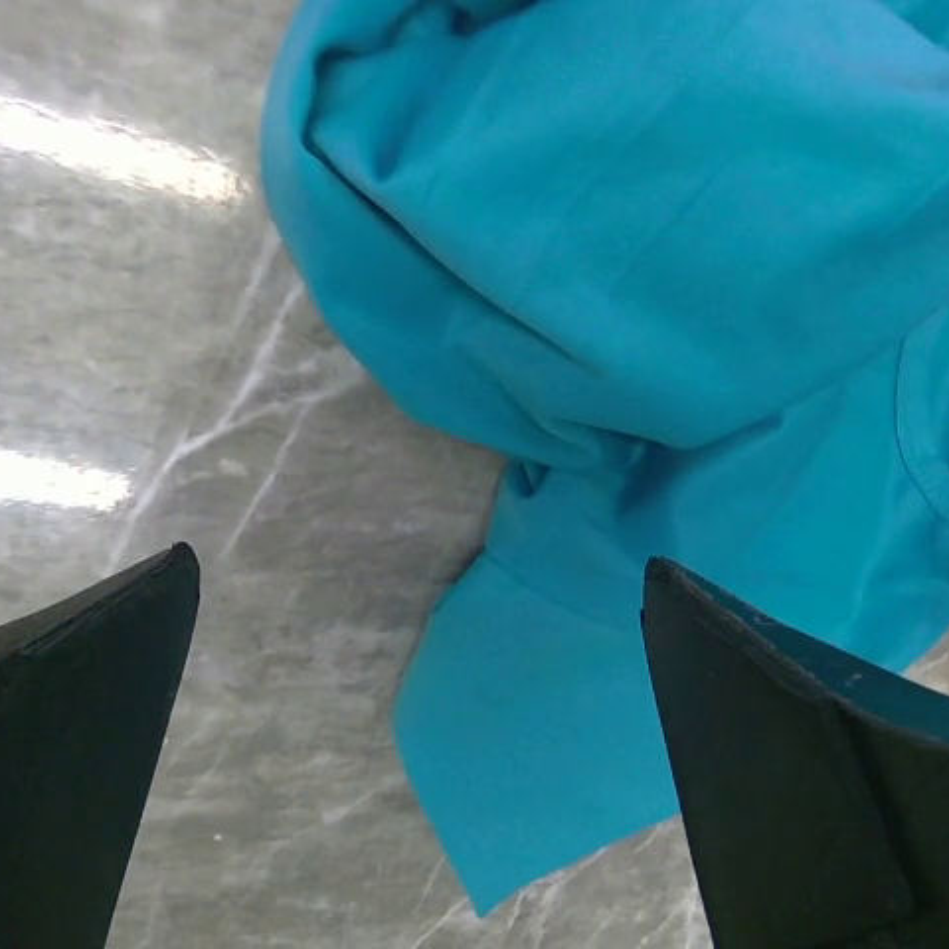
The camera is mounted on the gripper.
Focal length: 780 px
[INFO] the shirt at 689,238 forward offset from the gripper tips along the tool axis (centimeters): 9.7
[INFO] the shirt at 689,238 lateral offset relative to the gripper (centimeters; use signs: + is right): 6.8
